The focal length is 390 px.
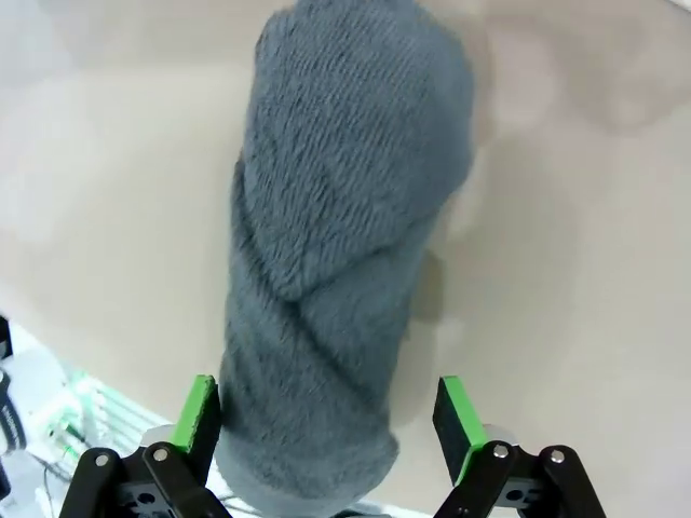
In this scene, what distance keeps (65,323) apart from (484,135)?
335mm

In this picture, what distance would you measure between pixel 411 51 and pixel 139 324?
9.25 inches

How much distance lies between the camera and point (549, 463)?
8.0 centimetres

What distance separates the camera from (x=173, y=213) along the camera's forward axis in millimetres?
204

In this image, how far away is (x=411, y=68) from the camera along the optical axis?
0.09 m

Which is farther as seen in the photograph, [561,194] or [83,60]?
[83,60]

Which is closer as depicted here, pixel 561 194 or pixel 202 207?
pixel 561 194

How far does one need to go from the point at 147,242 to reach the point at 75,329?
0.13 meters

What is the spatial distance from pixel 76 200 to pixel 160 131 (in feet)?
0.32

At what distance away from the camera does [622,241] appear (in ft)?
0.47

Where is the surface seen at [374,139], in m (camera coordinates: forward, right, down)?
(0.092, 0.007, -0.031)

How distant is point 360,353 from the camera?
11.9 cm

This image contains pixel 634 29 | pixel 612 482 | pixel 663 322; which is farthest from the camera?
pixel 612 482

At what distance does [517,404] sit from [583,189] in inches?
4.32

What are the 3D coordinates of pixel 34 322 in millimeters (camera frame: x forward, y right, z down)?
(291, -303, 54)

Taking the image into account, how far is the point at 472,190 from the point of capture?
15.7cm

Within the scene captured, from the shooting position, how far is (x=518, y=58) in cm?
13.5

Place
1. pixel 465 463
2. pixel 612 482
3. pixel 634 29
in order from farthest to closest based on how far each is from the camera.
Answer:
1. pixel 612 482
2. pixel 634 29
3. pixel 465 463

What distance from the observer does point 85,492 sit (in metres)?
0.07

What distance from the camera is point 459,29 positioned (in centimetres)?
13.8

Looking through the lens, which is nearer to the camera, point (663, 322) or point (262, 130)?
point (262, 130)

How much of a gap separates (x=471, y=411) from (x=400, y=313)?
0.127 ft

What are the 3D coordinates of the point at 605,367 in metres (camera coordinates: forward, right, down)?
(0.160, 0.128, 0.050)
